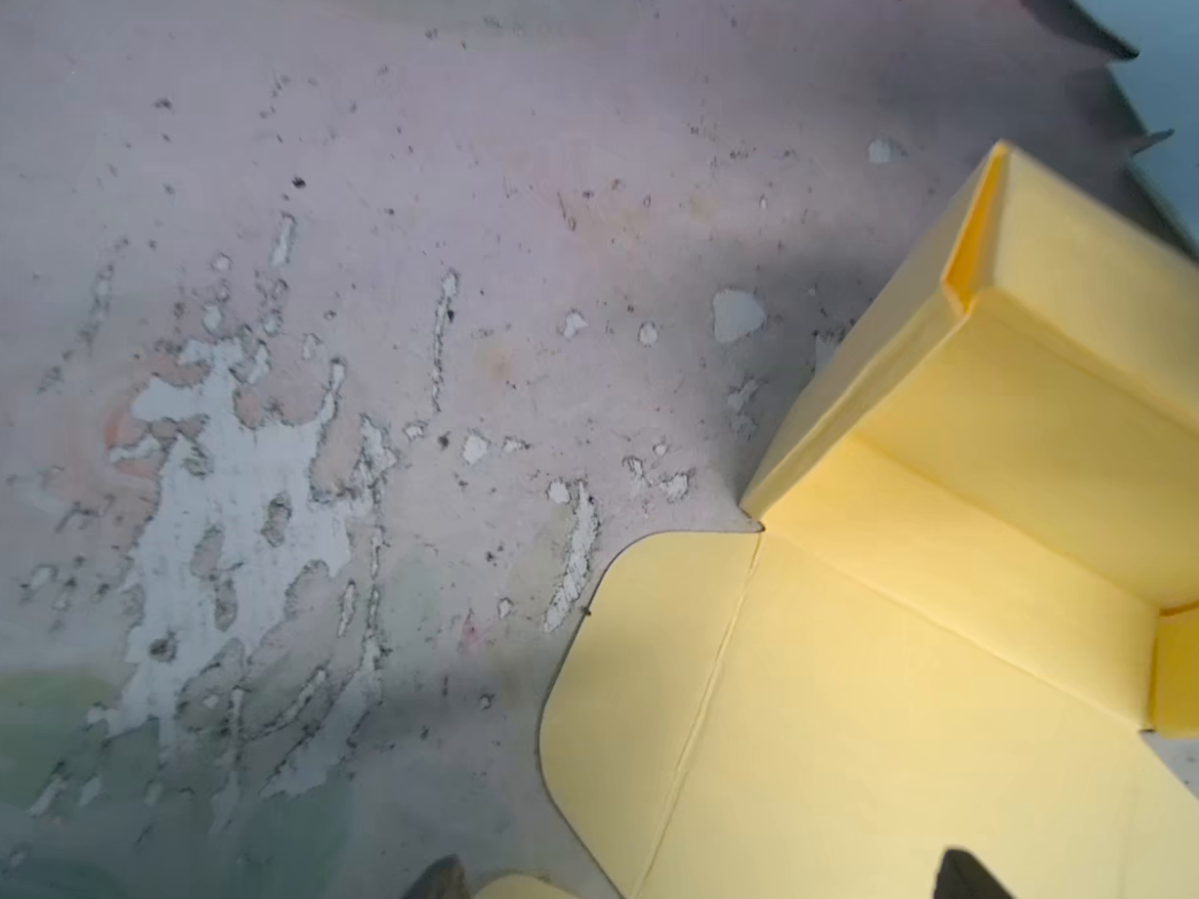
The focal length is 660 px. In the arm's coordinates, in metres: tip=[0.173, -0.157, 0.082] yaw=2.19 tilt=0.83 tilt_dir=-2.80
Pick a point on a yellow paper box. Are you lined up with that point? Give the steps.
Yellow paper box: at (861, 688)
Where the gripper would land if lowered vertically: (599, 827)
Gap right in the image: about 0.076 m
Gap up in the image: about 0.032 m
Image right, in the arm's axes = (cos(yaw), sin(yaw)) = (cos(2.19), sin(2.19)) = (-0.580, 0.814)
Image up, in the arm's axes = (-sin(yaw), cos(yaw)) = (-0.814, -0.580)
Move = gap right * image right + gap up * image up = 0.076 * (-0.580, 0.814) + 0.032 * (-0.814, -0.580) = (-0.070, 0.043) m
Goal = tip + move = (0.173, -0.157) + (-0.070, 0.043) = (0.103, -0.114) m
Length of the move = sqrt((-0.070)^2 + 0.043^2) = 0.082 m
Lined up (within 0.02 m)? 0.082 >= 0.02, so no
